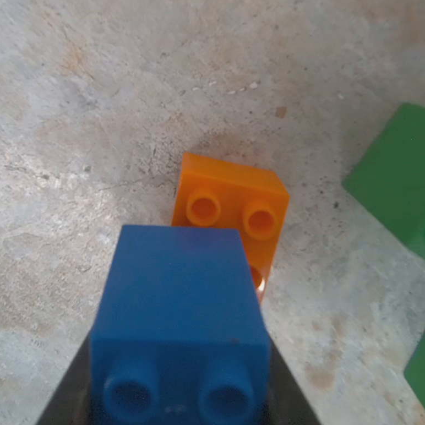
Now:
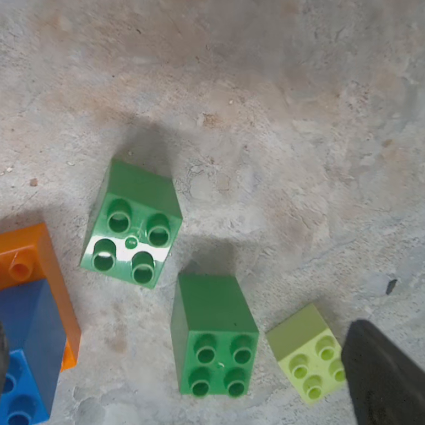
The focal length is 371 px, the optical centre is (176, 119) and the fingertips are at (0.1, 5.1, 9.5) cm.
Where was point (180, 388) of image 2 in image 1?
out of view
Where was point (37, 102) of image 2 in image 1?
out of view
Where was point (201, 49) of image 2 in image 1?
out of view
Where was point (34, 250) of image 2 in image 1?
[284, 202]
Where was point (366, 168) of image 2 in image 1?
out of view
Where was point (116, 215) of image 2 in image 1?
out of view
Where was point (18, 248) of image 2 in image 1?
[267, 189]
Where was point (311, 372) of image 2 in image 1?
out of view
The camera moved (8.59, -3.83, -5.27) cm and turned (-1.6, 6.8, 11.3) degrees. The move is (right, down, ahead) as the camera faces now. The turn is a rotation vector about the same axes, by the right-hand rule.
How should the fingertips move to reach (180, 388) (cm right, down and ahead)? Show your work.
In image 1: out of view, so can't triangulate
Estimated depth ≈ 16.5 cm
Right of the camera ≈ 0.2 cm
Down from the camera ≈ 11.1 cm
From the fingertips = (right, down, depth) - fingertips = (0.2, 11.1, 16.5) - (0.1, 5.1, 9.5) = (0.1, 6.0, 7.0) cm
Would the fingertips close on that exact spot? no
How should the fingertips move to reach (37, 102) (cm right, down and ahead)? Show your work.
In image 1: out of view, so can't triangulate
Estimated depth ≈ 16.7 cm
Right of the camera = (x - centre x) * depth / focal length = (37 - 176) * 16.7 / 371 = -6.3 cm
Down from the camera = (y - centre y) * depth / focal length = (102 - 119) * 16.7 / 371 = -0.8 cm
From the fingertips = (right, down, depth) - fingertips = (-6.3, -0.8, 16.7) - (0.1, 5.1, 9.5) = (-6.4, -5.9, 7.2) cm
Would the fingertips close on that exact spot? no
